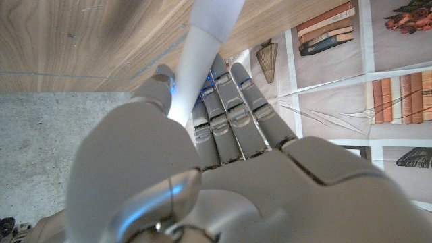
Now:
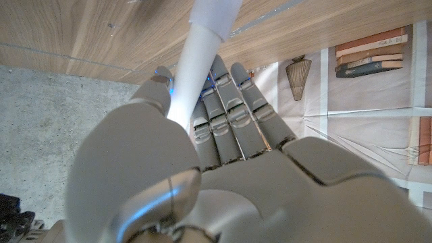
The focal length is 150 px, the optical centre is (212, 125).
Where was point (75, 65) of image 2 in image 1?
[45, 81]
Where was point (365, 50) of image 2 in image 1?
[322, 27]
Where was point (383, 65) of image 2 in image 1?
[337, 38]
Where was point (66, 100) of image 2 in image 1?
[43, 118]
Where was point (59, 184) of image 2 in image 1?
[49, 203]
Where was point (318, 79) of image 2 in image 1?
[285, 60]
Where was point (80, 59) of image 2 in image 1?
[49, 74]
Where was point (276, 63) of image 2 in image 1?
[247, 50]
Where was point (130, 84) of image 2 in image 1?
[109, 92]
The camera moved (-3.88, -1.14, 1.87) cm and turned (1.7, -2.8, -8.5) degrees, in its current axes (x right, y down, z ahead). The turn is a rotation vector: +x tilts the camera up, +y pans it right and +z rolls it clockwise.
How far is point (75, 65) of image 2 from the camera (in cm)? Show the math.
In image 1: (45, 81)
Lens distortion: small, but non-square pixels can throw off triangulation
Depth ≈ 52.6 cm
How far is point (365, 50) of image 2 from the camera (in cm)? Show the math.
In image 1: (322, 27)
Lens distortion: small, but non-square pixels can throw off triangulation
Depth ≈ 39.0 cm
